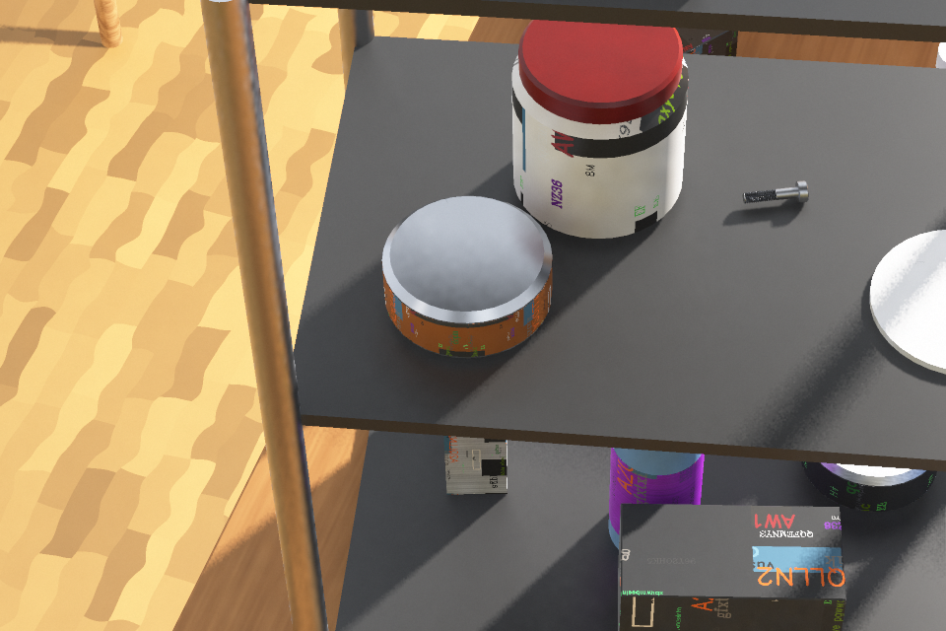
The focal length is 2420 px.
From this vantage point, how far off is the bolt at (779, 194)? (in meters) The bolt at (779, 194) sits 1.26 m from the camera.
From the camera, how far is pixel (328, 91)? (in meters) The photo places pixel (328, 91) at a depth of 3.08 m.
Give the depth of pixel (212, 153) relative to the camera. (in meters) The distance between the lens and pixel (212, 153) is 3.01 m.
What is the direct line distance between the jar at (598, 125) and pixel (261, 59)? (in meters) The straight-line distance between the jar at (598, 125) and pixel (261, 59) is 1.97 m.
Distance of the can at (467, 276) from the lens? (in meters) The camera depth at the can at (467, 276) is 1.19 m.
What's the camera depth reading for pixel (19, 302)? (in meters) The distance between the lens and pixel (19, 302) is 2.86 m.
